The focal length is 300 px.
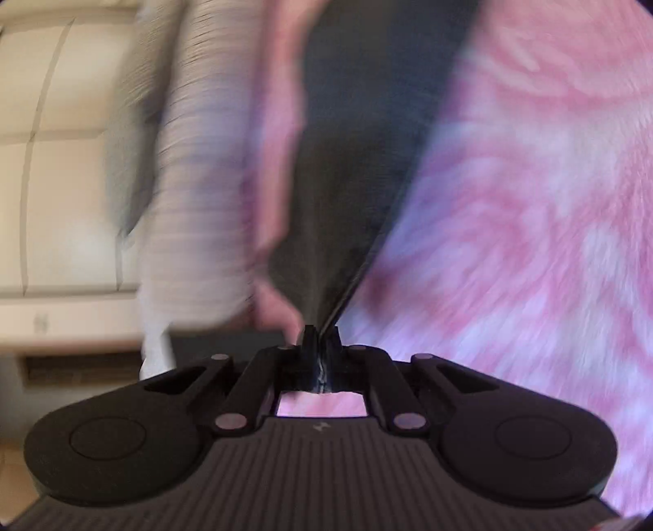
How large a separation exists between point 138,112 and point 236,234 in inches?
9.19

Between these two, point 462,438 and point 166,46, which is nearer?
point 462,438

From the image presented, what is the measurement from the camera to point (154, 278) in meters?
0.279

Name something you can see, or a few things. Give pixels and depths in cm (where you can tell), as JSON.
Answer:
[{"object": "dark grey garment", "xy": [347, 163]}, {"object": "ribbed cloth", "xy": [192, 196], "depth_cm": 27.4}]

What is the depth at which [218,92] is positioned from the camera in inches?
10.52

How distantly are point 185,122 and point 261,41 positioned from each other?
5.00 inches

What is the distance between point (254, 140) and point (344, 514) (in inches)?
11.90

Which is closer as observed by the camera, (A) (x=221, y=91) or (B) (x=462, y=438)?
(B) (x=462, y=438)

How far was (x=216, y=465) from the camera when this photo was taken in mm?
47

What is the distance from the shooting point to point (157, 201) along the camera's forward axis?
0.272 meters

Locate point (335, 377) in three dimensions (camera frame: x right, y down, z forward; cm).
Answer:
(0.4, 3.8, 10.4)

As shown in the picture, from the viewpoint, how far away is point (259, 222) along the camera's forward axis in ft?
0.885

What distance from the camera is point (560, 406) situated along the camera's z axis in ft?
0.176

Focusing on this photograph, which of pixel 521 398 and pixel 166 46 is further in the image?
pixel 166 46

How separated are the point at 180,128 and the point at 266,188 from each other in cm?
12.4

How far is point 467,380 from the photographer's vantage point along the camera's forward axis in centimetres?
7.9

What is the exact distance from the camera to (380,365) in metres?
0.094

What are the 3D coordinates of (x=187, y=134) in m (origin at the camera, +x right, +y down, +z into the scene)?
(-0.139, -0.137, 0.265)
